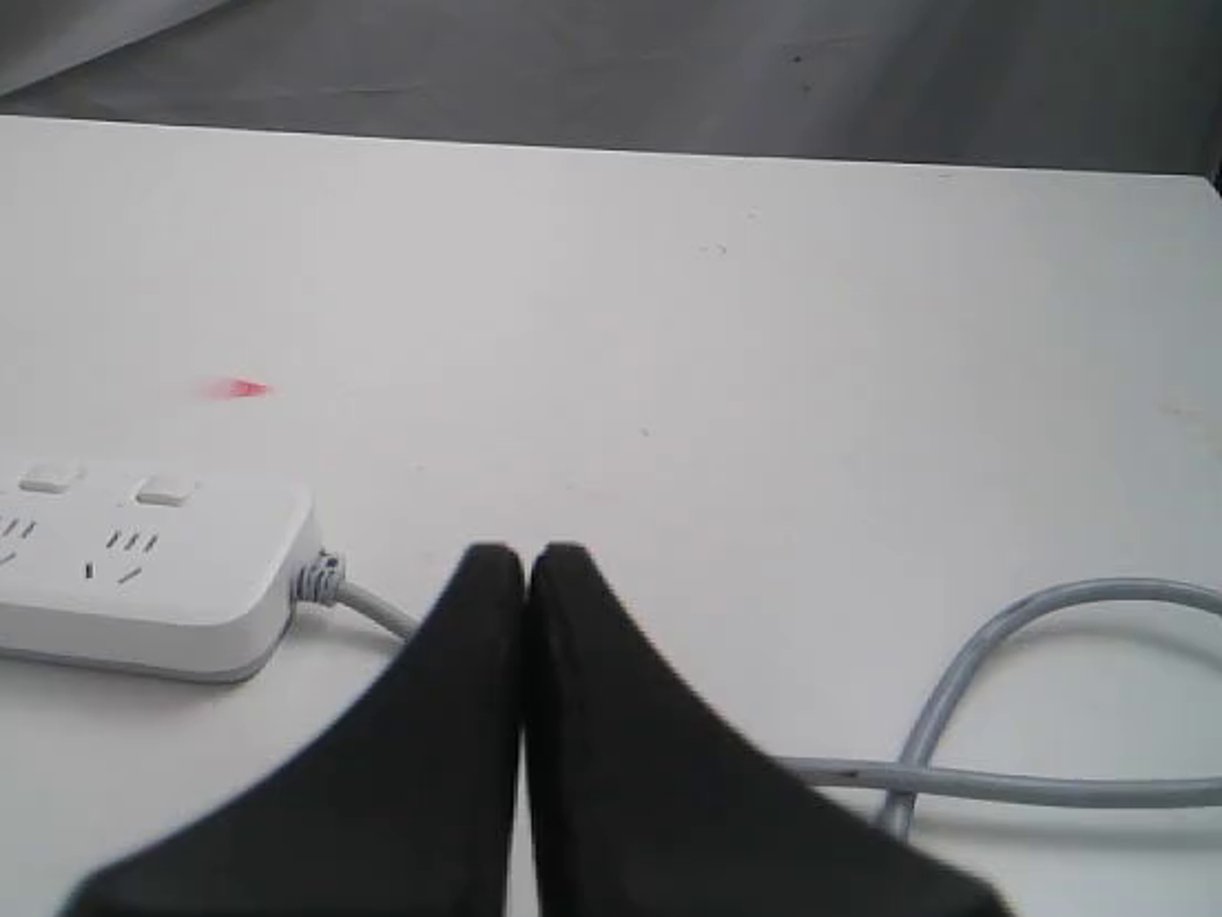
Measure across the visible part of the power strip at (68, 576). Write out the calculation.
Real span ≈ 6.7 cm
Edges: (59, 660), (81, 464)
Apparent span = √((81 − 59)² + (660 − 464)²) = 197 px
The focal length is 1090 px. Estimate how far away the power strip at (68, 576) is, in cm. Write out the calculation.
Depth = focal length × real span / apparent span = 1090 × 6.7 / 197 = 37.1 cm
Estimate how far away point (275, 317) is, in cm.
52.2
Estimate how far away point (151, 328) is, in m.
0.513
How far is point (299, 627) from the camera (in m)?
0.357
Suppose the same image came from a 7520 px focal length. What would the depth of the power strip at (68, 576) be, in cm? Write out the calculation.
Depth = focal length × real span / apparent span = 7520 × 6.7 / 197 = 255.8 cm
